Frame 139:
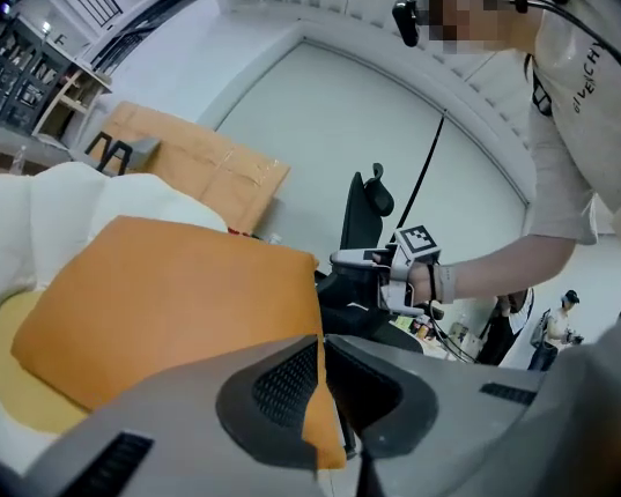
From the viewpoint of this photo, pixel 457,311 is 131.8 centimetres away.
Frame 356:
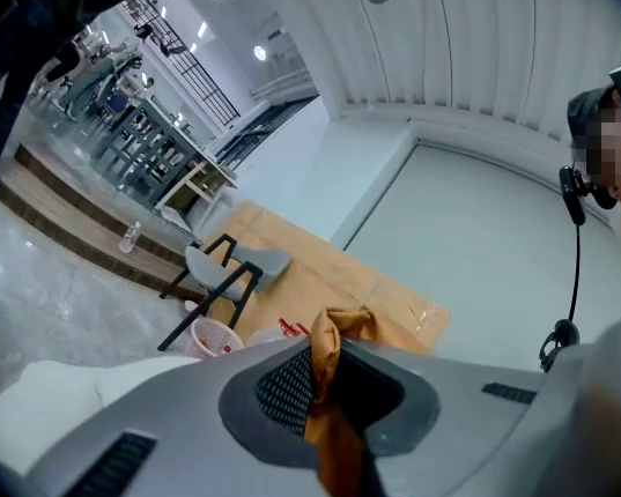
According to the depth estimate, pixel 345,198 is 131.5 centimetres from the camera.
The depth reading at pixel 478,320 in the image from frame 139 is 119.4 centimetres.
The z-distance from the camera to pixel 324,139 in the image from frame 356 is 192.2 centimetres.
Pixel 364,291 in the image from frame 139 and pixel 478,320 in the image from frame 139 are 185.8 centimetres apart.
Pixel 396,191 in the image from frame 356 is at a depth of 138.6 centimetres.
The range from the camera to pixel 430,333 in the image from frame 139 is 115.2 centimetres.
